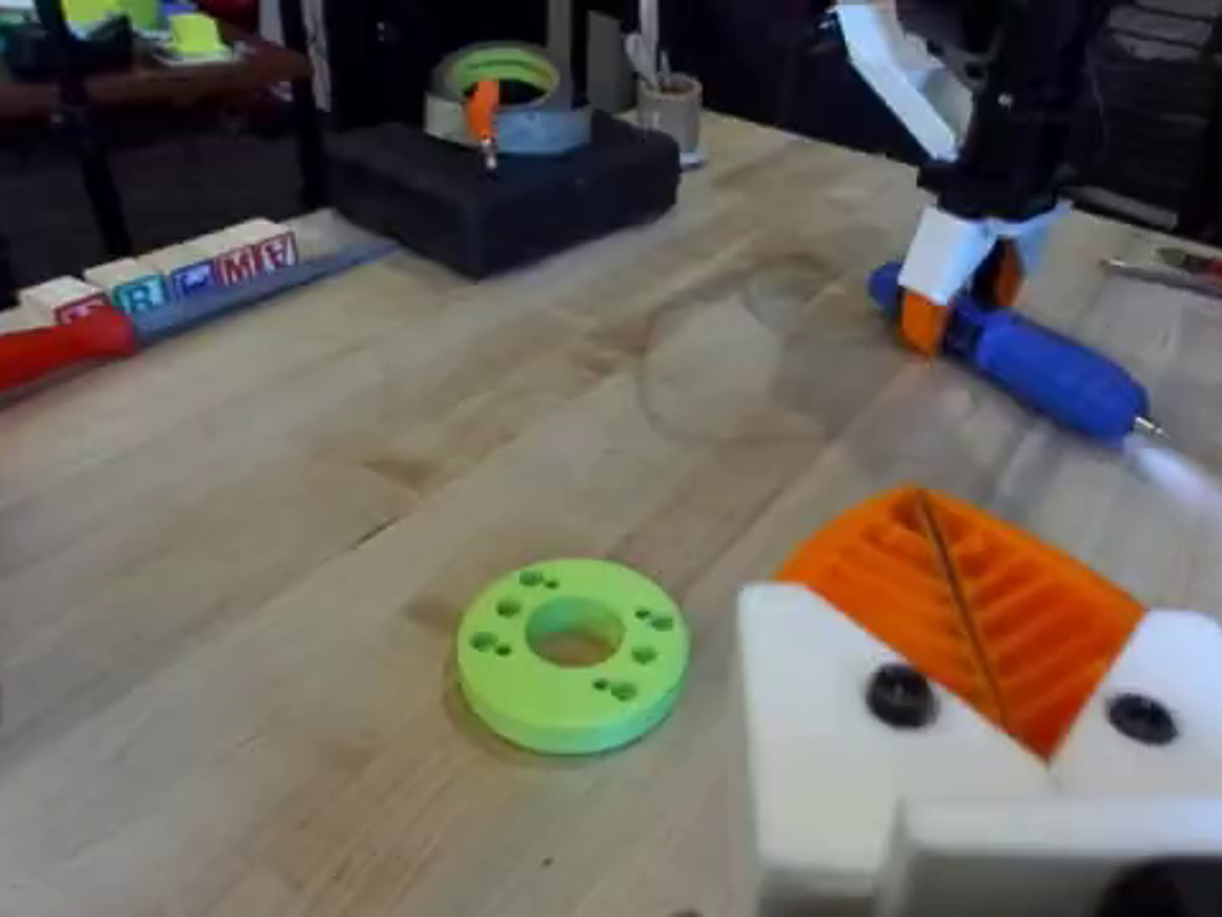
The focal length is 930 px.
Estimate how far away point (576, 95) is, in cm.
73.0
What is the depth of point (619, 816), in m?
0.320
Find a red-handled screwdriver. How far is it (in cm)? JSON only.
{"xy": [42, 345], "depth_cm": 48.3}
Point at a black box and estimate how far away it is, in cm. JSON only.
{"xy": [500, 177], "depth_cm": 64.5}
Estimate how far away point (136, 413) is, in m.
0.482
